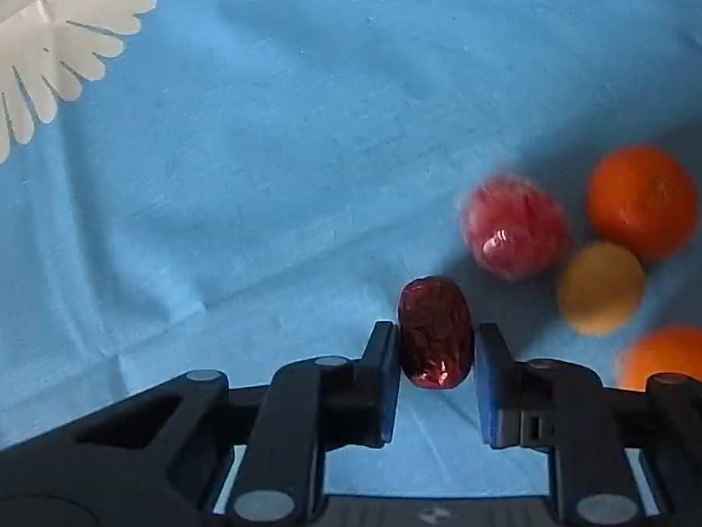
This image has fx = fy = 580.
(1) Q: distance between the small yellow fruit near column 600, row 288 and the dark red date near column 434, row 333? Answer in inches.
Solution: about 2.1 inches
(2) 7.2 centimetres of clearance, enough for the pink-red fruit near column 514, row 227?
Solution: yes
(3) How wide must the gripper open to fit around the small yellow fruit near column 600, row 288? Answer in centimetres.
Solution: about 2.8 centimetres
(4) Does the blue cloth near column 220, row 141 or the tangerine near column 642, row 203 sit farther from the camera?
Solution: the blue cloth
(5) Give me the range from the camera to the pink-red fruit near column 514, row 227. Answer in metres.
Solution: about 0.166 metres
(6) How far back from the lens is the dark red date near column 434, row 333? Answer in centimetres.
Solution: about 13.9 centimetres
